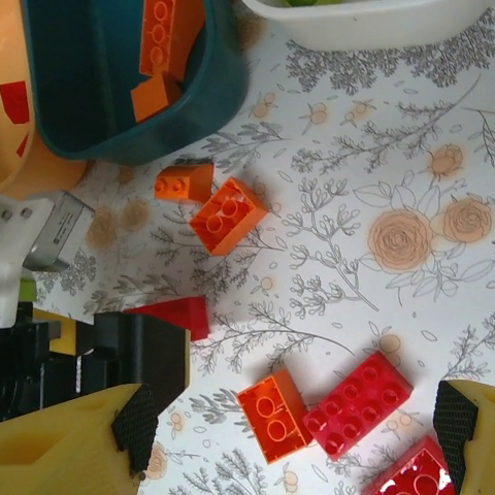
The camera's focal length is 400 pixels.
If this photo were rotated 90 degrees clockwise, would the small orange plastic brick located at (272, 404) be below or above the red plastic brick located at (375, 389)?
Above.

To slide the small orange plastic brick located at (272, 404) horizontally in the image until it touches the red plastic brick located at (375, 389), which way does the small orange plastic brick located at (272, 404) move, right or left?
Right.

